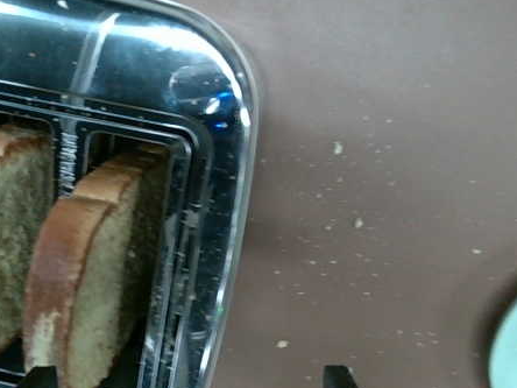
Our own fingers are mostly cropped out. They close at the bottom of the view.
Left or right: which way must the jaws travel to line up with the toaster located at (101, 64)?
left

How far must the end effector move forward until its tips are level with the toaster located at (101, 64)?
0.021 meters

Gripper vs the toaster located at (101, 64) in the camera picture: move up or move down to point straight at it?
up

